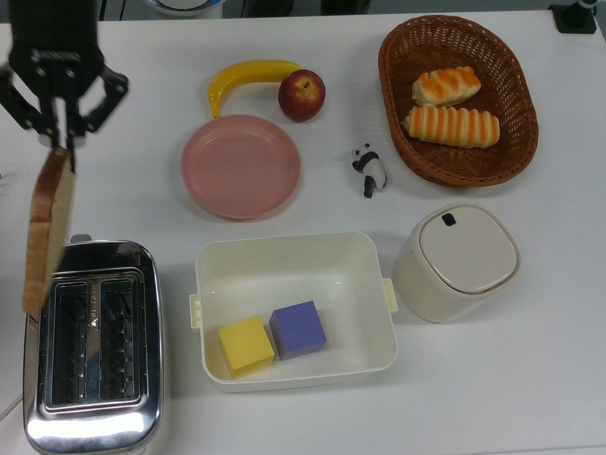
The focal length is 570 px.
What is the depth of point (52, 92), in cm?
52.7
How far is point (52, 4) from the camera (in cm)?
46.3
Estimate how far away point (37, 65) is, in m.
0.510
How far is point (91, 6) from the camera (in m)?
0.488
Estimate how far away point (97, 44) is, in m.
0.513
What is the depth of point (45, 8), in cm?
46.4
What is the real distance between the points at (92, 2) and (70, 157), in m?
0.150
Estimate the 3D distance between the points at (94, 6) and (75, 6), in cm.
2.2
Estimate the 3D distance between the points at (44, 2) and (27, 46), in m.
0.043
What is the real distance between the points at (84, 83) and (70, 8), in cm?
7.4
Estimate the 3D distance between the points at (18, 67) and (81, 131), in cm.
8.0
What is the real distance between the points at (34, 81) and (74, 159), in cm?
8.8
